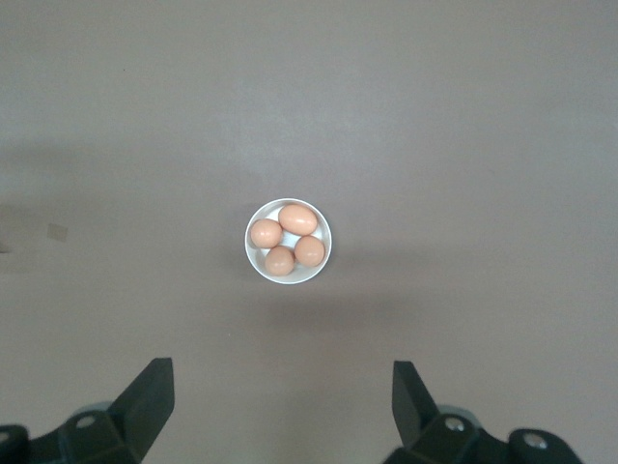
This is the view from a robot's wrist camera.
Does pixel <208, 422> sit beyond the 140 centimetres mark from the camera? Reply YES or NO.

NO

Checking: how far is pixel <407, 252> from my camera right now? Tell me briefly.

Roughly 56.3 centimetres from the viewpoint.

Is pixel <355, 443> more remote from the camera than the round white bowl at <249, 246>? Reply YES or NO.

YES

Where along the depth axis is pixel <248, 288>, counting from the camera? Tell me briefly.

Looks like 57.2 centimetres.

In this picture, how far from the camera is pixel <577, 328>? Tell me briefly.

It's about 57.7 centimetres away.

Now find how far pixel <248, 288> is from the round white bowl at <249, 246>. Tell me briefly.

They're about 8.3 centimetres apart.

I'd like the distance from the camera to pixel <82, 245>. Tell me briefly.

About 56.5 centimetres.

